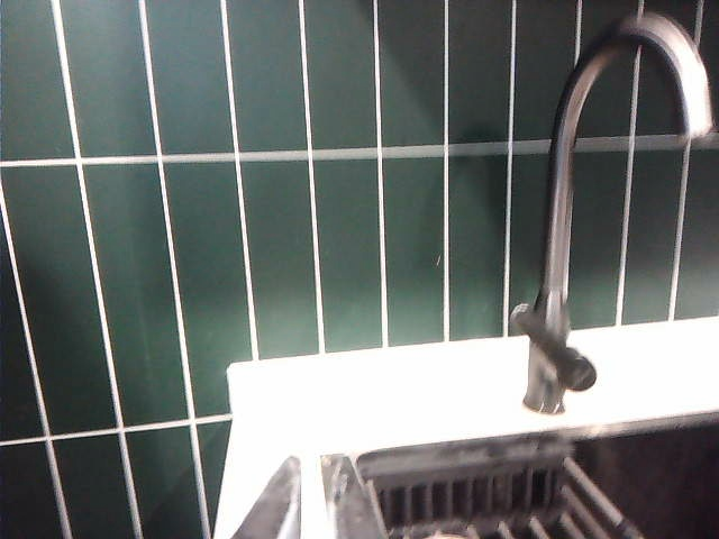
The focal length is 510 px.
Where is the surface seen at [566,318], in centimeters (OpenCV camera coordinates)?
(21.3, 5.1, 55.2)

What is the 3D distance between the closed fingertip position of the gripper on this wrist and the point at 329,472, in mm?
406

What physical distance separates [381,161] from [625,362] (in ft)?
1.36

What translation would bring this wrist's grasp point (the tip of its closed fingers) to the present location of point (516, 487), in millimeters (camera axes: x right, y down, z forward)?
(151, 171, 397)

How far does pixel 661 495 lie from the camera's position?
0.55 metres

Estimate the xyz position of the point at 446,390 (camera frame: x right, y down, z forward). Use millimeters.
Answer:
(96, 147, 629)

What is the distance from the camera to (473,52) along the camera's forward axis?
0.56 m

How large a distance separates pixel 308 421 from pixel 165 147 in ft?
1.09

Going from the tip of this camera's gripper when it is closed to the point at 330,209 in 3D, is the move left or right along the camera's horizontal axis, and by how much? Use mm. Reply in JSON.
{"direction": "left", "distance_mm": 34}

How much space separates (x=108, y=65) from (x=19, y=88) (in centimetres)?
8.7

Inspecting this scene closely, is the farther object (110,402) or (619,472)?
(110,402)

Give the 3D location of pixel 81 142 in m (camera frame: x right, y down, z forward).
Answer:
(-0.290, -0.130, 0.518)

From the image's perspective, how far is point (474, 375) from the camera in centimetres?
63.1

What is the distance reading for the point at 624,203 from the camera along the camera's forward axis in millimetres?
632

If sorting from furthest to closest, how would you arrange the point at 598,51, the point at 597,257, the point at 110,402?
the point at 597,257 > the point at 110,402 > the point at 598,51

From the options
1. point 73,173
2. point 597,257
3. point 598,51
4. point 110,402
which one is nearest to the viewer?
point 598,51

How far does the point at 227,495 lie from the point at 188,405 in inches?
6.51

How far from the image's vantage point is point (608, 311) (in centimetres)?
66.2

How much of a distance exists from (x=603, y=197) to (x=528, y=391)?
255 mm

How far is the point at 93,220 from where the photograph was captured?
532mm

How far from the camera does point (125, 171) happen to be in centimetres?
52.8

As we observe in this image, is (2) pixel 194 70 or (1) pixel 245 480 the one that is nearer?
(1) pixel 245 480

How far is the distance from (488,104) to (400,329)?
0.28 m

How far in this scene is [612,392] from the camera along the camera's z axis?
2.010 ft

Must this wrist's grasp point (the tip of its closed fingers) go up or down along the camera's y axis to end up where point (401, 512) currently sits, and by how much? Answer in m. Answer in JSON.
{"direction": "down", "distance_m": 0.189}

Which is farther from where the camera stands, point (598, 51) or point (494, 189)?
point (494, 189)

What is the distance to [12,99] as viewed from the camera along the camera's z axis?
1.636 ft
